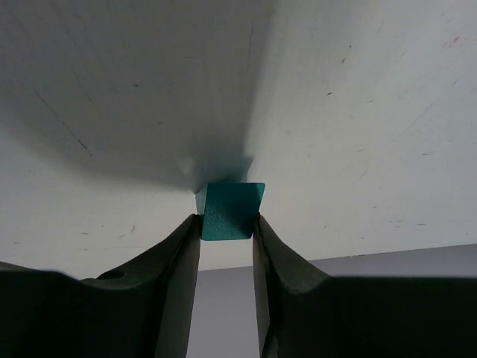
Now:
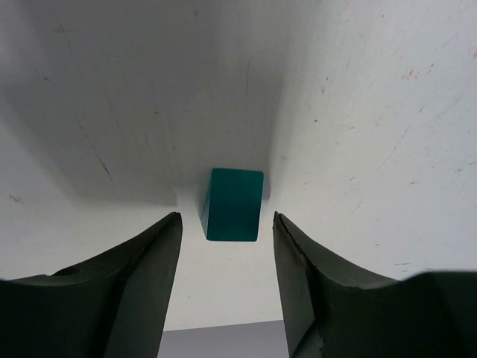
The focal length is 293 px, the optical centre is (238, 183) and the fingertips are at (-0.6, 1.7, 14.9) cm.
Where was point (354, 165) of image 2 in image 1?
[365, 139]
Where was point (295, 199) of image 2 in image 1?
[297, 170]
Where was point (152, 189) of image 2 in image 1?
[139, 164]
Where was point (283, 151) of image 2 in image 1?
[288, 125]
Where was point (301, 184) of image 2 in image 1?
[305, 156]
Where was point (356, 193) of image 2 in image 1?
[363, 164]
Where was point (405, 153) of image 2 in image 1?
[424, 126]
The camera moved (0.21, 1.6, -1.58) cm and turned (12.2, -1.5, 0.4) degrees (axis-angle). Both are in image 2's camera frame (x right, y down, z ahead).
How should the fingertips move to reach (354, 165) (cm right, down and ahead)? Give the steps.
In image 1: (365, 139)
Lens distortion: small
With the camera's turn undone = (365, 139) rotated by (-12.2, 1.5, -0.4) degrees = (373, 201)
Disparity in y = 201 - 165 = 36 px
Pixels from centre = 201 - 183 = 18 px
Depth = (focal length * move down - pixels from centre * move ahead) / disparity = (293 * 1.6 - 18 * (-1.58)) / 36 = (468.8 - (-28.44)) / 36 = 497.24 / 36 = 13.8 cm
Right of the camera = (x - centre x) * depth / focal length = (354 - 238) * 13.8 / 293 = 5.5 cm
Down from the camera = (y - centre y) * depth / focal length = (165 - 183) * 13.8 / 293 = -0.8 cm
From the fingertips = (right, down, depth) - fingertips = (5.5, -0.8, 13.8) - (-0.6, 1.7, 14.9) = (6.1, -2.5, -1.1) cm
Between the fingers? no
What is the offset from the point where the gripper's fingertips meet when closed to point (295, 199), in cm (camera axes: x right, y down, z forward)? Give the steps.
In image 1: (297, 170)
Lens distortion: small
With the camera's turn undone = (297, 170) rotated by (-12.2, 1.5, -0.4) degrees = (306, 233)
Disparity in y = 233 - 199 = 34 px
Pixels from centre = 233 - 183 = 50 px
Depth = (focal length * move down - pixels from centre * move ahead) / disparity = (293 * 1.6 - 50 * (-1.58)) / 34 = (468.8 - (-79)) / 34 = 547.8 / 34 = 16.1 cm
Right of the camera = (x - centre x) * depth / focal length = (295 - 238) * 16.1 / 293 = 3.1 cm
Down from the camera = (y - centre y) * depth / focal length = (199 - 183) * 16.1 / 293 = 0.9 cm
From the fingertips = (right, down, depth) - fingertips = (3.1, 0.9, 16.1) - (-0.6, 1.7, 14.9) = (3.7, -0.8, 1.2) cm
Between the fingers? maybe
